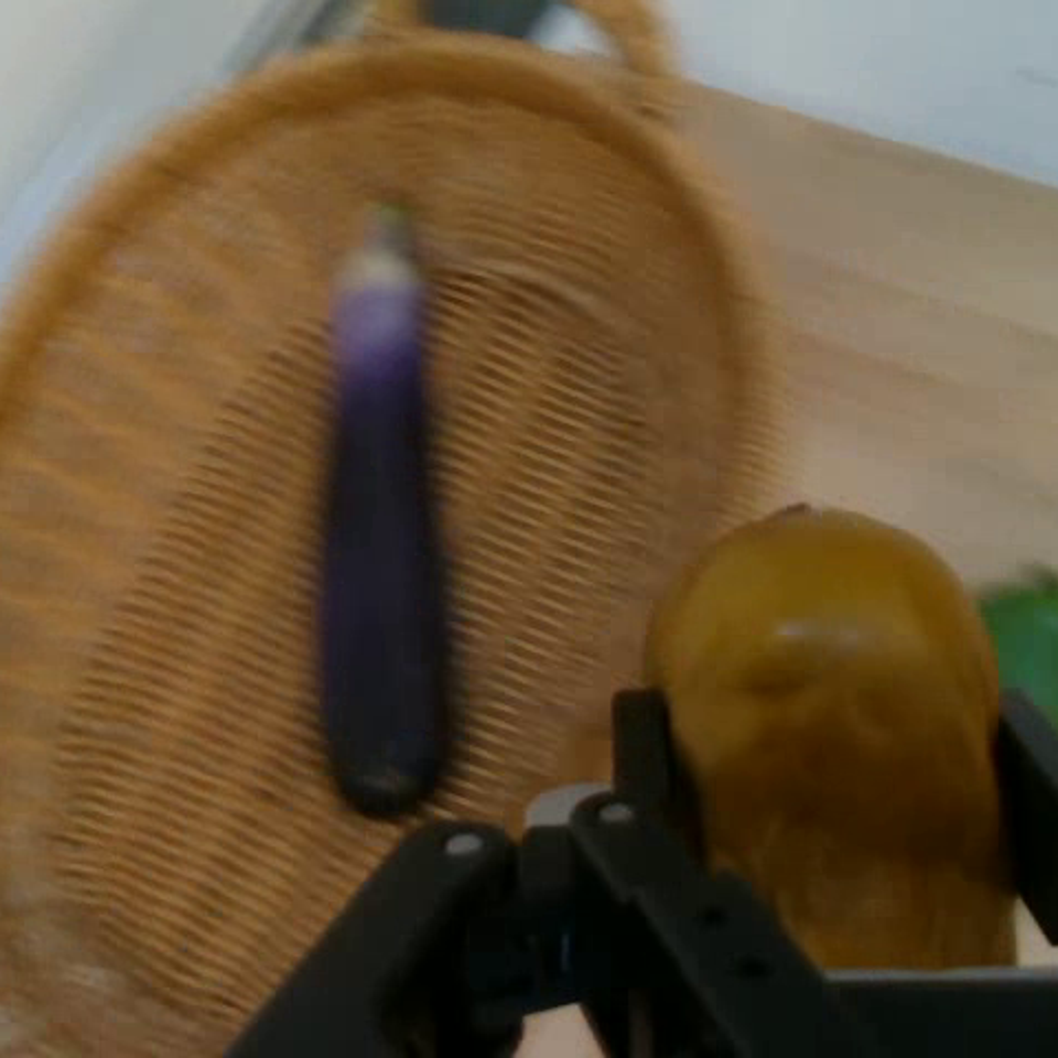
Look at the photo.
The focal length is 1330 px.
Ignore everything else; how wide is the long purple eggplant, in m? Tell me briefly. -> 0.036 m or so.
The yellow-orange fruit and the woven wicker basket: which is further from the camera? Tell me briefly. -> The woven wicker basket is further.
longest dimension the long purple eggplant
Report lengths in m. Tell me briefly. -> 0.188 m end to end.
Report the point-to-point distance between the long purple eggplant near (380, 594) and the woven wicker basket near (159, 726). Report lengths in m. Tell me briefly. -> Roughly 0.096 m.
